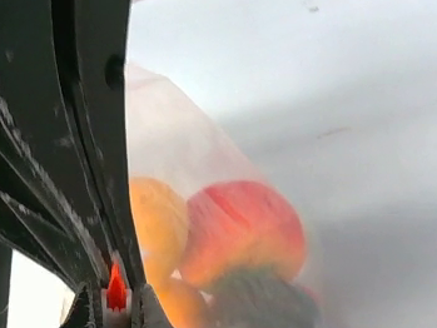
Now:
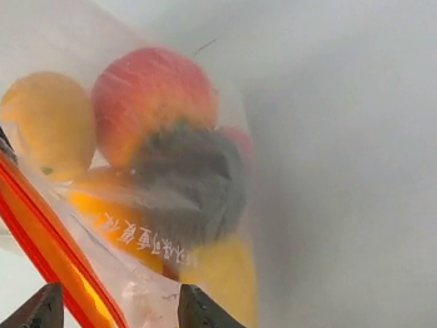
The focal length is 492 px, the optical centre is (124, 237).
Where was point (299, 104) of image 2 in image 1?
[422, 230]
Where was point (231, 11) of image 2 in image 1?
[374, 102]
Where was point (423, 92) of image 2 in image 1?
out of view
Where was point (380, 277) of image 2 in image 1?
out of view
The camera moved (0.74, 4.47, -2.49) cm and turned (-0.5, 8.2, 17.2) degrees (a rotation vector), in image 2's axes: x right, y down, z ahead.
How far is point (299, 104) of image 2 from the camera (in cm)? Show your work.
Match in image 1: (422, 230)
Lens distortion: small
Without the rotation = (422, 230) rotated by (0.5, -8.2, -17.2) degrees = (319, 155)
Parallax in y = 155 - 104 = 51 px
Pixels from centre = 155 - 237 = -82 px
Depth = (focal length · move down - pixels from centre · move ahead) / parallax = (492 · 4.47 - (-82) · (-2.49)) / 51 = (2199.24 - 204.18) / 51 = 1995.06 / 51 = 39.1 cm
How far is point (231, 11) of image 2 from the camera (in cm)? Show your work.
Match in image 1: (374, 102)
Lens distortion: small
Without the rotation = (374, 102) rotated by (0.5, -8.2, -17.2) degrees = (245, 50)
Parallax in y = 50 - 11 = 39 px
Pixels from centre = 50 - 237 = -187 px
Depth = (focal length · move down - pixels from centre · move ahead) / parallax = (492 · 4.47 - (-187) · (-2.49)) / 39 = (2199.24 - 465.63) / 39 = 1733.61 / 39 = 44.5 cm
